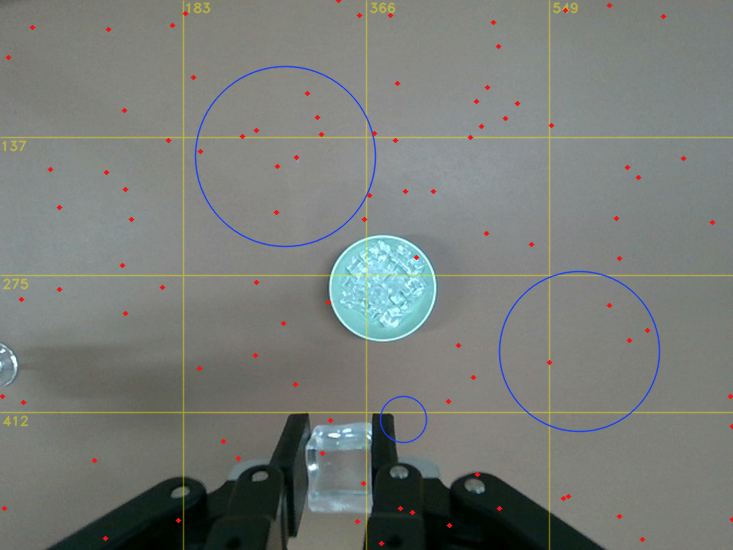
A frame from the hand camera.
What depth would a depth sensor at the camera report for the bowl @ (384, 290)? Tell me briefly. Maybe 58.2 cm.
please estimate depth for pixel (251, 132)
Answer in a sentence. It's roughly 58.8 cm from the lens.
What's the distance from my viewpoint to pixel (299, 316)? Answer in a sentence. I'd estimate 61.5 cm.
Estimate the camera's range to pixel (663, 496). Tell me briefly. Roughly 63.4 cm.
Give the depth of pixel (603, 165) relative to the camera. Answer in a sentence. The camera is 58.3 cm from pixel (603, 165).
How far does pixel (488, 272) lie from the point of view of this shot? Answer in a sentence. I'd estimate 60.2 cm.
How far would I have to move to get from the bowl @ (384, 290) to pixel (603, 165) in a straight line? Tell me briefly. Roughly 33.4 cm in a straight line.
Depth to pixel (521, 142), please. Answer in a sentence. It's roughly 58.2 cm from the lens.
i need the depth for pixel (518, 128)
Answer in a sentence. The depth is 58.0 cm.
